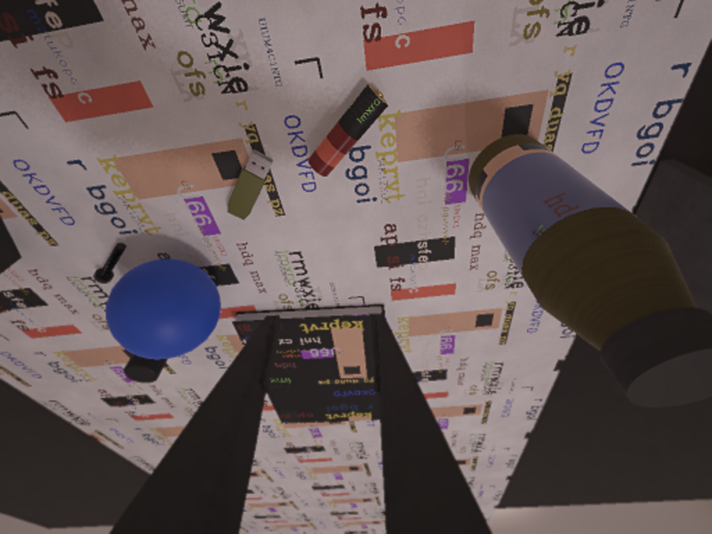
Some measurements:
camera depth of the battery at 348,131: 0.163 m
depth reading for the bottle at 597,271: 0.103 m
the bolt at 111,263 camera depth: 0.225 m
